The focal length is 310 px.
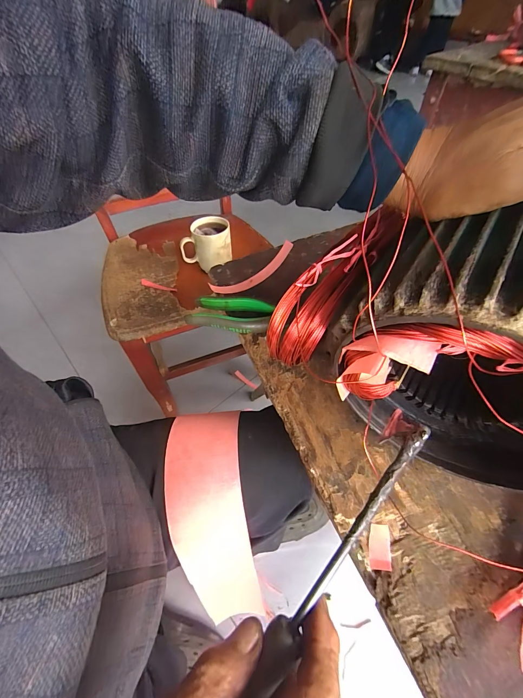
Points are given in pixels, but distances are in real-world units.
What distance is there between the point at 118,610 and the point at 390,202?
15.58 inches

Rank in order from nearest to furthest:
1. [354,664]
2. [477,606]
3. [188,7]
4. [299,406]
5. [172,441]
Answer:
[188,7] → [477,606] → [299,406] → [172,441] → [354,664]

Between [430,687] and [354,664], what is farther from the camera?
[354,664]

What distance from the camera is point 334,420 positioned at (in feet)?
0.994

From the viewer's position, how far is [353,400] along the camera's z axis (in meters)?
0.271

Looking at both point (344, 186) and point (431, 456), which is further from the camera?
point (431, 456)

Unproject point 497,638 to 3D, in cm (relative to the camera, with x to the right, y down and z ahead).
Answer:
(15.5, 19.0, 20.1)

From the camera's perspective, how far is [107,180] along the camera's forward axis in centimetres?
23.2

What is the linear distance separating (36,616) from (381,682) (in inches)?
30.06

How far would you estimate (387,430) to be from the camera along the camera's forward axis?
22.3 cm

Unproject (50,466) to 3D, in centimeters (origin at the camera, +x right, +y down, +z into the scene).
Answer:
(-11.7, 6.5, 16.9)

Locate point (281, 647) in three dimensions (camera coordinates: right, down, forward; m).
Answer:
(0.011, 0.161, 0.165)

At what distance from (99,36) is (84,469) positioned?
27.3cm

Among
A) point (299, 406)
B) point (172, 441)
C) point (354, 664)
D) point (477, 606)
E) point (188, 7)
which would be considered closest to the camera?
point (188, 7)

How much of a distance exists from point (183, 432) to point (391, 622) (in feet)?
0.933

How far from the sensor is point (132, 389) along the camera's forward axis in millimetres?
1125

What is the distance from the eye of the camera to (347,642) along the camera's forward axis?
24.98 inches

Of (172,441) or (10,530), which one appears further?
(172,441)

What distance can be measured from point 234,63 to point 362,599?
0.936m

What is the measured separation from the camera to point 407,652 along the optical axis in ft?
0.660

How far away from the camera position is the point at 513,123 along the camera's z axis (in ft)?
0.561

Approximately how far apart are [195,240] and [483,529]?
0.640 m

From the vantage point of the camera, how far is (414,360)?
0.589 feet
